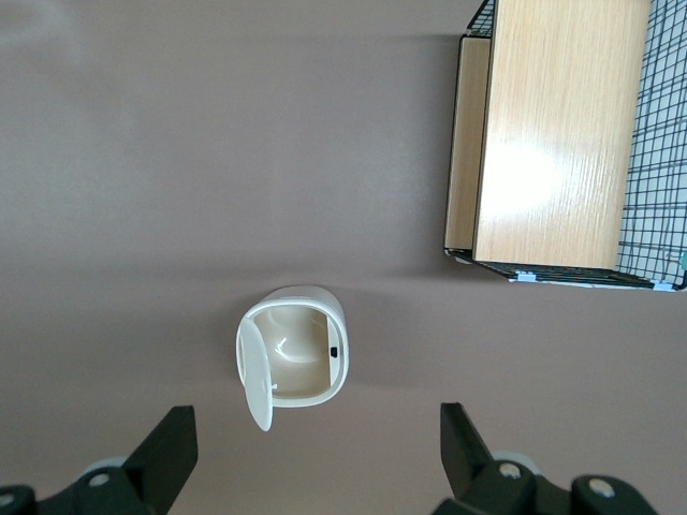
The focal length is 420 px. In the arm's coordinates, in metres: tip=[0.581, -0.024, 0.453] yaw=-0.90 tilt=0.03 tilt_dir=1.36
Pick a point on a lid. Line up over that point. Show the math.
Lid: pixel (253, 351)
Spot straight below the gripper: (350, 262)
Offset right in the image ≈ -0.110 m
Offset up in the image ≈ -0.084 m
Image right, in the arm's axes = (cos(yaw), sin(yaw)) = (cos(-0.90), sin(-0.90)) = (0.622, -0.783)
Image up, in the arm's axes = (-sin(yaw), cos(yaw)) = (0.783, 0.622)
Move = offset right · image right + offset up · image up = -0.110 · (0.622, -0.783) + (-0.084) · (0.783, 0.622) = (-0.134, 0.034) m
New position = tip + move = (0.581, -0.024) + (-0.134, 0.034) = (0.447, 0.010) m
Distance to move = √((-0.134)² + 0.034²) = 0.138 m
Lined up to begin with (within 0.02 m)? 0.138 ≥ 0.02, so no
